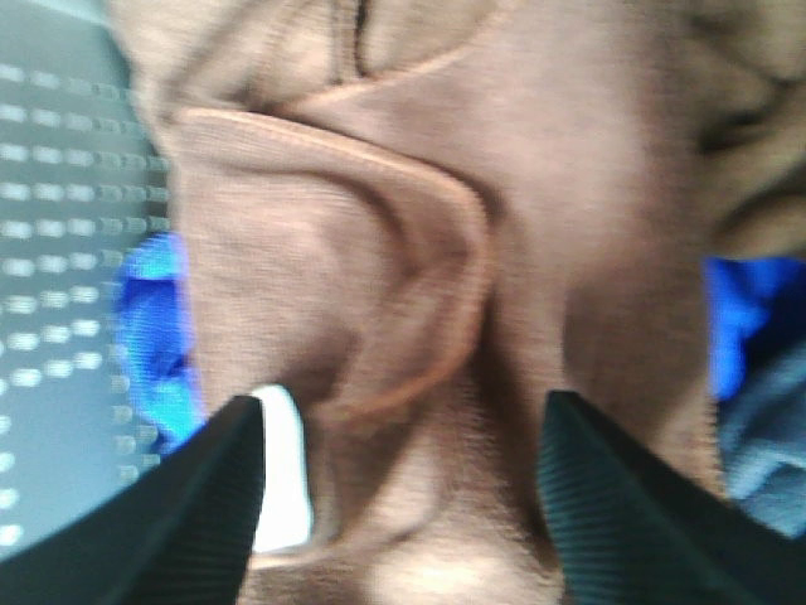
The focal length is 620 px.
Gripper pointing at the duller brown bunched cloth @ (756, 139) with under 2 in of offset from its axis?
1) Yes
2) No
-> 2) No
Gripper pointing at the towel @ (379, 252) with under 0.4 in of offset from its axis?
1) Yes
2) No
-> 2) No
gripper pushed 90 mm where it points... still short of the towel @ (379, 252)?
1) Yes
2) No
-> 2) No
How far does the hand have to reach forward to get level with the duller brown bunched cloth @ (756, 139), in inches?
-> 1.0 in.
